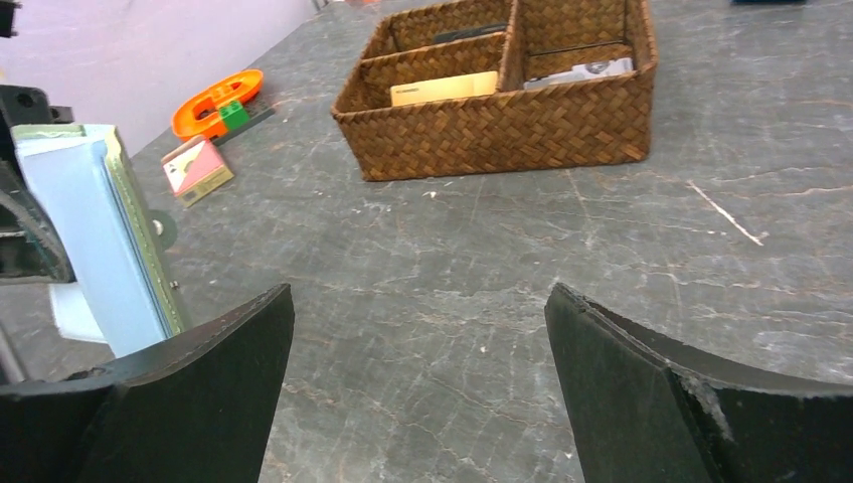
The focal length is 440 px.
lateral offset of the tan credit card located at (475,85) from the gripper fingers?
[1] 0.05 metres left
[2] 0.05 metres right
Answer:
[2]
Measure the sideways offset of the basket located at (566,125) from the jaws.
[1] 0.11 metres left
[2] 0.11 metres right
Answer:
[2]
What's the along-axis gap between the gripper tips and the tan credit card located at (475,85)?
[1] 0.30 metres
[2] 0.20 metres
[3] 0.13 metres
[4] 0.09 metres
Answer:
[1]
How far must the end effector move forward until its tips are level with the basket located at (566,125)?
[1] 0.11 metres
[2] 0.20 metres
Answer:
[2]
